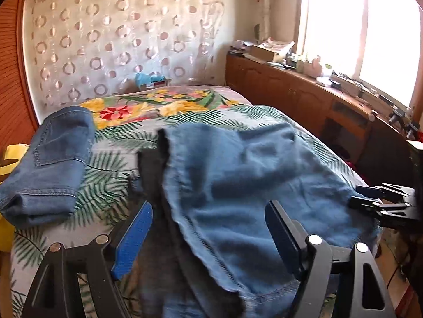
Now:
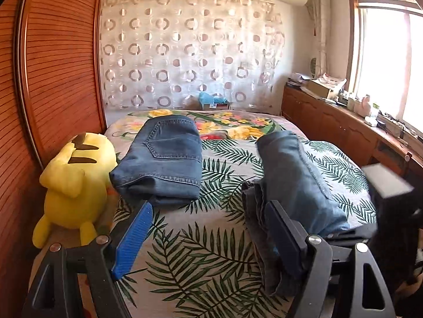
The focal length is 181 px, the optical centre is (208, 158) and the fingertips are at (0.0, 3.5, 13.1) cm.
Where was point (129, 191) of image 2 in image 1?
[8, 214]
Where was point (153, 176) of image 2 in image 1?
[22, 193]
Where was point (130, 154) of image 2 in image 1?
[17, 167]
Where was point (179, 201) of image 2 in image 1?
[55, 216]
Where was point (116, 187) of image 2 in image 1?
[0, 211]
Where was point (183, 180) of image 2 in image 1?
[52, 191]
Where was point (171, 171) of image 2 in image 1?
[43, 181]
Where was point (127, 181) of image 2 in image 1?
[3, 203]
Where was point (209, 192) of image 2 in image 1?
[90, 199]
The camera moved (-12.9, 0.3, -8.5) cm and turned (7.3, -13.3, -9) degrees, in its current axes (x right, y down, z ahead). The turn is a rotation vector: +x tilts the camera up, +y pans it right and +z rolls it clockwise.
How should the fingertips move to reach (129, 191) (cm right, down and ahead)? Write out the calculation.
Match in image 1: (8, 214)
Lens distortion: too large to triangulate
Estimated depth ≈ 25.6 cm
Right of the camera ≈ -12.1 cm
Down from the camera ≈ 5.0 cm
From the fingertips = (right, down, depth) - fingertips = (-12.1, 5.0, 25.6) - (0.0, 3.5, 13.1) = (-12.1, 1.5, 12.5) cm
Would closing now pinch that exact spot? no
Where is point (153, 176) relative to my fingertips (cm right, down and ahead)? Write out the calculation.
Match in image 1: (22, 193)
Lens distortion: too large to triangulate
Estimated depth ≈ 27.1 cm
Right of the camera ≈ -8.4 cm
Down from the camera ≈ 2.7 cm
From the fingertips = (right, down, depth) - fingertips = (-8.4, 2.7, 27.1) - (0.0, 3.5, 13.1) = (-8.4, -0.8, 14.0) cm
Would closing now pinch that exact spot? no
